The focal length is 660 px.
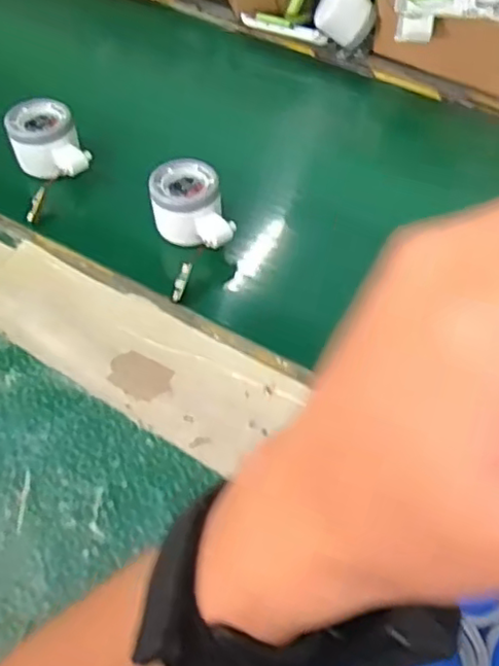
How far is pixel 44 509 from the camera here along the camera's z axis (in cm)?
43.5

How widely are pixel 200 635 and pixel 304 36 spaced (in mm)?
718

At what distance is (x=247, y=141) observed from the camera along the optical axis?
112.2cm

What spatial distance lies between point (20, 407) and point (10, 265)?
0.435 ft

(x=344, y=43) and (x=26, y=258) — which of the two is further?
(x=344, y=43)

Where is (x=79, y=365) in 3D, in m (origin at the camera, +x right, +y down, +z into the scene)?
(-0.121, 0.022, 0.496)

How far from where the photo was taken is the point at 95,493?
0.441 metres

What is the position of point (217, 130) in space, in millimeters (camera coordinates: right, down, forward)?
(-58, -374, 1200)

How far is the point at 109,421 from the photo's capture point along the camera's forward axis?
1.535 ft

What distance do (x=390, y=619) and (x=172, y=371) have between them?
0.307 metres

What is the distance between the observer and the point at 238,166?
1.209m

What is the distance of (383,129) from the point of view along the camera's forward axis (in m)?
0.861

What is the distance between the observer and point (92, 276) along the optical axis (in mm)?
540

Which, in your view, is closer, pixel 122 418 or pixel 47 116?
pixel 122 418

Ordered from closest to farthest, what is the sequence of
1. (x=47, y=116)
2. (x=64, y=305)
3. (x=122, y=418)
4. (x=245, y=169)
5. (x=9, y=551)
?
(x=9, y=551), (x=122, y=418), (x=64, y=305), (x=47, y=116), (x=245, y=169)

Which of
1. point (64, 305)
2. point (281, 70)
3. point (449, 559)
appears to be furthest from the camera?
point (281, 70)

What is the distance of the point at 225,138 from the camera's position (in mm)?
1180

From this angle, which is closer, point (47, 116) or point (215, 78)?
point (47, 116)

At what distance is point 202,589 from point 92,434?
289 mm

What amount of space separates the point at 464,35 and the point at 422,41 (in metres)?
0.050

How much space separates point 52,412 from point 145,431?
0.067m

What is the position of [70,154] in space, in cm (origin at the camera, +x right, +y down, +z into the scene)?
(-16.5, -16.7, 62.5)

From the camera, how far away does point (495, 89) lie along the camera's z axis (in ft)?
2.260
